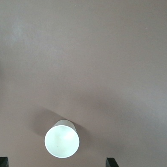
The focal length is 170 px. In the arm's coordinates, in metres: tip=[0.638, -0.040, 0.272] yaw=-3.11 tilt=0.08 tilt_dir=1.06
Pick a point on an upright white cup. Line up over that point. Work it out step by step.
Upright white cup: at (62, 139)
Going straight down, the gripper lands at: (67, 111)
Offset right in the picture ≈ -0.010 m
Offset up in the picture ≈ -0.048 m
Picture right, in the arm's axes = (cos(yaw), sin(yaw)) = (cos(-3.11), sin(-3.11)) = (-1.000, -0.032)
Picture up, in the arm's axes = (-sin(yaw), cos(yaw)) = (0.032, -1.000)
Move = offset right · picture right + offset up · picture up = -0.010 · (-1.000, -0.032) + (-0.048) · (0.032, -1.000) = (0.008, 0.048) m
New position = tip + move = (0.638, -0.040) + (0.008, 0.048) = (0.646, 0.008) m
Length of the move = √(0.008² + 0.048²) = 0.049 m
Lined up before moving (within 0.02 m)? 0.049 ≥ 0.02, so no
